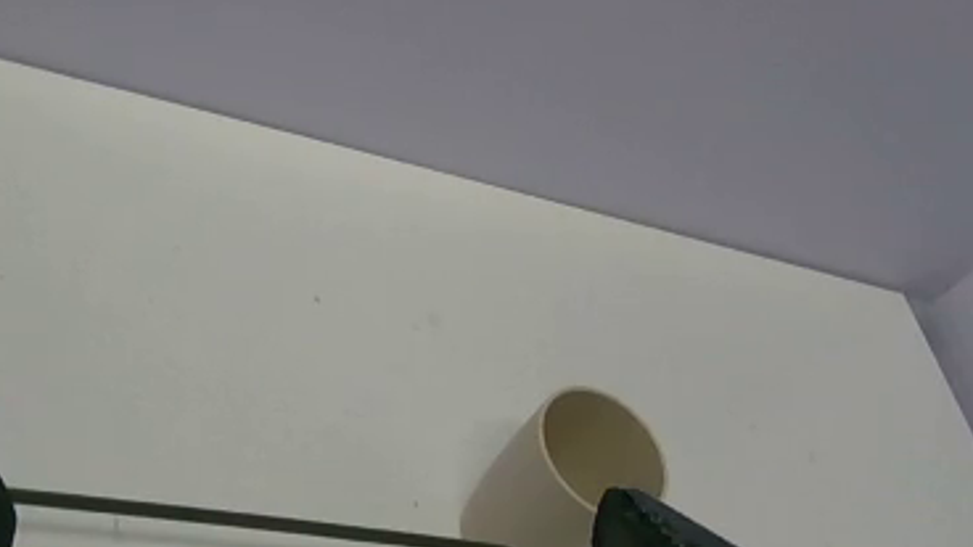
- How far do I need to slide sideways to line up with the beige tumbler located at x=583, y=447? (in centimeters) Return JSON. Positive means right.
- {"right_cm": 13.7}
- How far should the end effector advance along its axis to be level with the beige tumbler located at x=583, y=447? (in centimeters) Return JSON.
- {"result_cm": 25.6}
